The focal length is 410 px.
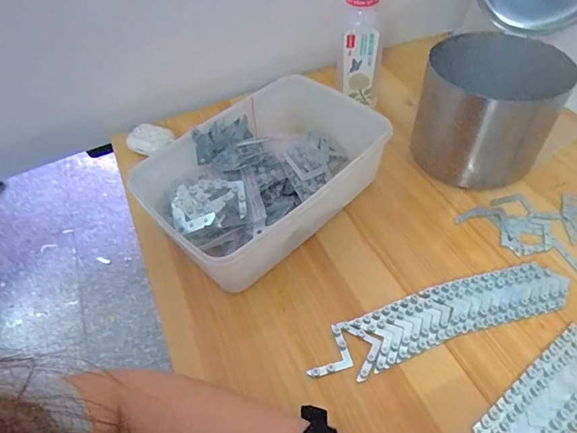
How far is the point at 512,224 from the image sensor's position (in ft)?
1.49

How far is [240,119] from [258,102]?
4.9cm

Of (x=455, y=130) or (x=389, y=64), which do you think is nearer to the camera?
(x=455, y=130)

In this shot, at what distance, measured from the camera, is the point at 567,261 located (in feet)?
1.38

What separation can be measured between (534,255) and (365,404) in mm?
236

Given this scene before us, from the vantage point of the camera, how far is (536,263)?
42.1 centimetres

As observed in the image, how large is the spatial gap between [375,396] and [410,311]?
8.9 cm

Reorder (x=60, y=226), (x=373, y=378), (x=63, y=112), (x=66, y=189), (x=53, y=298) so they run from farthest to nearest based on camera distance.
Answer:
(x=66, y=189)
(x=60, y=226)
(x=53, y=298)
(x=63, y=112)
(x=373, y=378)

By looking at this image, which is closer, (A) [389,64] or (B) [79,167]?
(A) [389,64]

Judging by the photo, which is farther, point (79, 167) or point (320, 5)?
point (79, 167)

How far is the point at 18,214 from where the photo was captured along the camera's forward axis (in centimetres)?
161.3

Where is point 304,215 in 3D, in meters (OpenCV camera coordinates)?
(0.016, -0.001, 0.406)

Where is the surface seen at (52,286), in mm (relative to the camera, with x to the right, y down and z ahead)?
(-796, 237, 1384)

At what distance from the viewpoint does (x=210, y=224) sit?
1.396 ft

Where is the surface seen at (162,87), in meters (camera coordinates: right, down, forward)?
(-0.171, -0.176, 0.559)

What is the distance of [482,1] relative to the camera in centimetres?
50.4

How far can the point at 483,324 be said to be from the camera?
0.39 metres

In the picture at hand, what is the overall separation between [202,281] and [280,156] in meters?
0.17

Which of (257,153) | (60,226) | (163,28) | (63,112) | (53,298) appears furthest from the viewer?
(60,226)

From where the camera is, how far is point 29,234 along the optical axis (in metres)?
1.55

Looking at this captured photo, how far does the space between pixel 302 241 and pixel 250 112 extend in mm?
173

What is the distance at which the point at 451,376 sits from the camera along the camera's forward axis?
14.10 inches

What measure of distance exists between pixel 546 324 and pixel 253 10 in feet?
1.49
